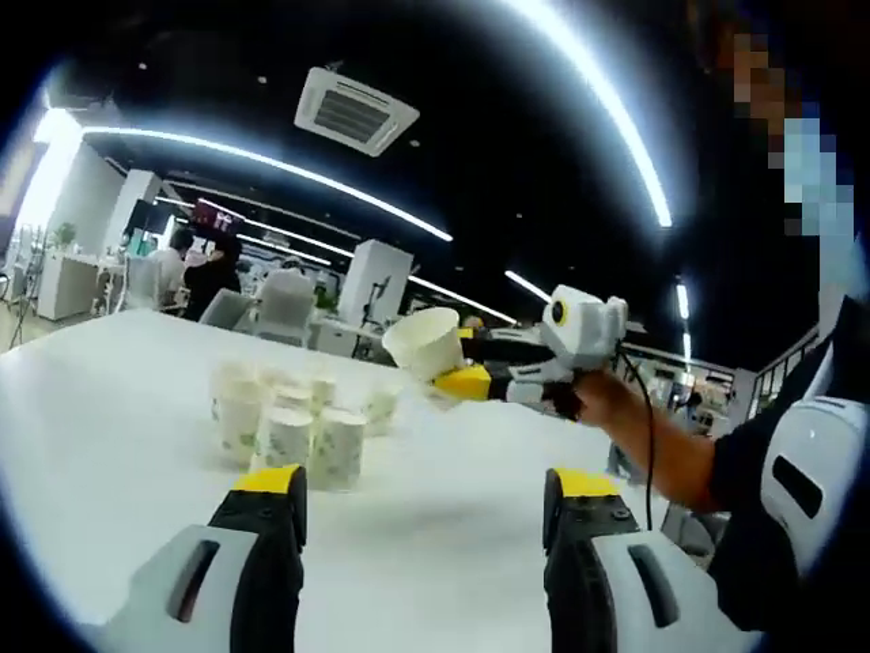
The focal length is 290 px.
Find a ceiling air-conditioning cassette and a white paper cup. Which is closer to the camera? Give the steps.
Ceiling air-conditioning cassette: at (343, 109), depth: about 172.1 cm
White paper cup: at (424, 346), depth: about 24.4 cm
Comparison: 24.4 < 172.1
Answer: white paper cup
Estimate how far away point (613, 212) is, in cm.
235.1
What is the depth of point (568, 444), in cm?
75.9
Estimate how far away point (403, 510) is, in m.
0.28
